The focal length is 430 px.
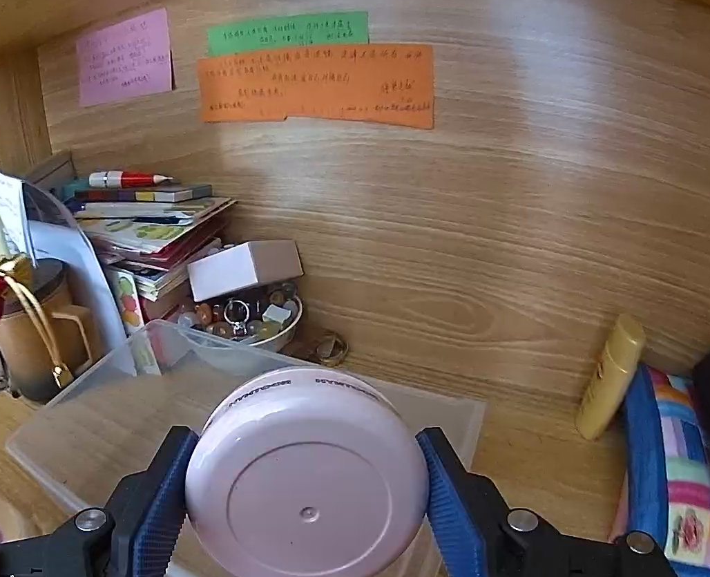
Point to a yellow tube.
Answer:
(611, 376)

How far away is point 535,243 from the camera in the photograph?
30.7cm

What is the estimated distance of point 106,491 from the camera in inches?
9.65

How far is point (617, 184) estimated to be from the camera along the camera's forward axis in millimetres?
262

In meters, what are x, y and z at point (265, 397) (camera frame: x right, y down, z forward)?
(-0.020, 0.024, 0.090)

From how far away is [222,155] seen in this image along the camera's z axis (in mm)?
369

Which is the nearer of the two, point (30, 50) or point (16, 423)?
point (16, 423)

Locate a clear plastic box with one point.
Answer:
[83, 446]

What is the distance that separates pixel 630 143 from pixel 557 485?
0.251 metres

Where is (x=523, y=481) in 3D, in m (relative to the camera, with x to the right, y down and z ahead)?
(0.128, 0.136, 0.272)

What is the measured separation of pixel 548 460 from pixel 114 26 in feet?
1.856

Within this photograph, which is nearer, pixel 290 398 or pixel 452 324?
pixel 290 398

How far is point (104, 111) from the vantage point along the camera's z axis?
38.5 centimetres

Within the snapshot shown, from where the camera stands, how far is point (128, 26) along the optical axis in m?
0.325

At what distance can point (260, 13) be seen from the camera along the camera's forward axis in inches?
11.46

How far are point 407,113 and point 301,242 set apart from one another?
151 millimetres

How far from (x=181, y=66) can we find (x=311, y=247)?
8.43 inches

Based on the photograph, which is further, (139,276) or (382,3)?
(139,276)

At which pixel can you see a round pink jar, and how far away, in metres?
(307, 480), 0.088 metres

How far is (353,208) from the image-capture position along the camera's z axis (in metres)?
0.350
